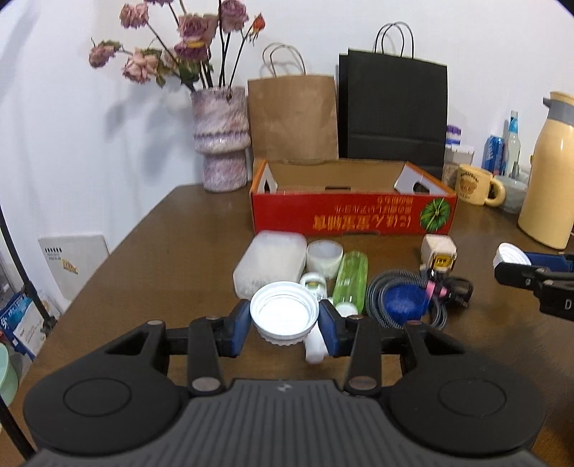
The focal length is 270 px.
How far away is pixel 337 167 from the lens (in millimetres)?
571

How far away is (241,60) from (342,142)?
1.087ft

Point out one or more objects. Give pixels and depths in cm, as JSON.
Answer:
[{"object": "table", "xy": [151, 252], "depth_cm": 37.6}, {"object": "white ribbed lid", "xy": [284, 316], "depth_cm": 14.7}]

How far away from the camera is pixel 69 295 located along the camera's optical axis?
0.916 meters

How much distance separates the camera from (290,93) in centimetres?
55.1

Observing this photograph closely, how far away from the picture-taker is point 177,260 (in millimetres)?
353

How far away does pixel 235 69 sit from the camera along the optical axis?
1.853 feet

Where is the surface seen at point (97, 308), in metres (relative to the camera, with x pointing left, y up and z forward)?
(0.229, -0.083, 0.260)

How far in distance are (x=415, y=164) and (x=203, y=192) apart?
1.677ft

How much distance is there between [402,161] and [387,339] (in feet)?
1.873

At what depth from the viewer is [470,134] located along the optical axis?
63.1cm

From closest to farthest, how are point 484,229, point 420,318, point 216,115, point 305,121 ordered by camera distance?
point 420,318 < point 484,229 < point 216,115 < point 305,121

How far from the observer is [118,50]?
1.317 ft

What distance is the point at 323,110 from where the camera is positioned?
56.3cm

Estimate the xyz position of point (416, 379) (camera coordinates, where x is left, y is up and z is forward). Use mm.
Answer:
(-34, -36, 56)

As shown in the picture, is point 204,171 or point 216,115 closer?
point 216,115

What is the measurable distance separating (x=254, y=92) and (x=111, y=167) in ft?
1.619

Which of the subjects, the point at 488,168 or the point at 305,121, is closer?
the point at 305,121
